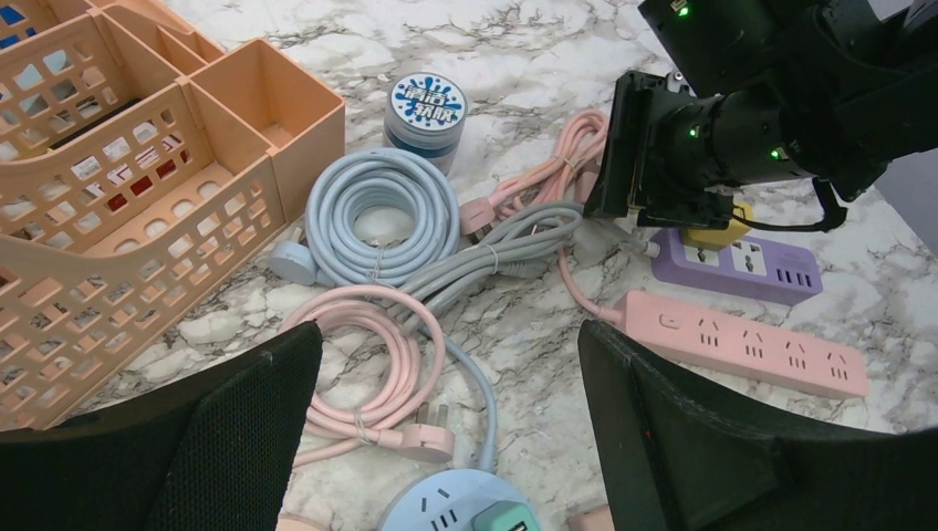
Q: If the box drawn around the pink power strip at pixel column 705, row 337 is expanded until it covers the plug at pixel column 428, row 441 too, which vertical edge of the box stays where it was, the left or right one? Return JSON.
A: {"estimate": "right"}
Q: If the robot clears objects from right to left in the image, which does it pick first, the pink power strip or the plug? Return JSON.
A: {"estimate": "the pink power strip"}
